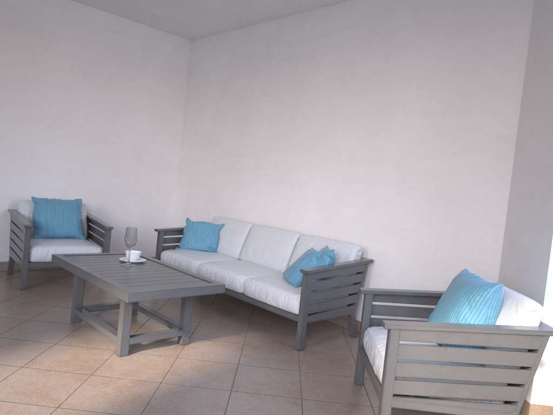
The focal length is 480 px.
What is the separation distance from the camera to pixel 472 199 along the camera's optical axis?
343cm

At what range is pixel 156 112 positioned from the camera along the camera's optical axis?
5.92 m

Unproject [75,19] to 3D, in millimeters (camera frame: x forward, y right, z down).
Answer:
(5149, -2163, -2018)

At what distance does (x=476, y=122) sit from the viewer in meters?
3.44

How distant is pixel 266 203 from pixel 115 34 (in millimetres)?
2632

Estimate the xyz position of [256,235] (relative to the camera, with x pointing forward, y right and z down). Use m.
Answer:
(4.73, -0.19, 0.27)

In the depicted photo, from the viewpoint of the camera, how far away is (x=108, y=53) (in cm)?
544

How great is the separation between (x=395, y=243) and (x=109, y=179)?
3.45 metres

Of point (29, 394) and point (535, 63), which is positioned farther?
point (535, 63)

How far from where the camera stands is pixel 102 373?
2756 mm

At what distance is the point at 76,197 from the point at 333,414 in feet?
13.0

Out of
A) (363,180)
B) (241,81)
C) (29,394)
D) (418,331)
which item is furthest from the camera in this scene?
(241,81)

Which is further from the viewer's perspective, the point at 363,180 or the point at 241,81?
the point at 241,81

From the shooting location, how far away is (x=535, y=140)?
2.97 metres

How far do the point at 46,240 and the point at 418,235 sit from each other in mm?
3428

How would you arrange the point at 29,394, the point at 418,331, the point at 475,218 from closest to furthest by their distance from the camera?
1. the point at 418,331
2. the point at 29,394
3. the point at 475,218

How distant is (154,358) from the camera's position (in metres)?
3.06

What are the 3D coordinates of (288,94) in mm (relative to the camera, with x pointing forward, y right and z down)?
(4828, 122, -1135)

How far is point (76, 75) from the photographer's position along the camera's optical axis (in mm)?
5224

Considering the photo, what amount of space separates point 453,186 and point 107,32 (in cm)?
414

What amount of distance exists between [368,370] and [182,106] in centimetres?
451

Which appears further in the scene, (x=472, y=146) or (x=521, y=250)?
(x=472, y=146)

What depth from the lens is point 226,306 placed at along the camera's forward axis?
448cm
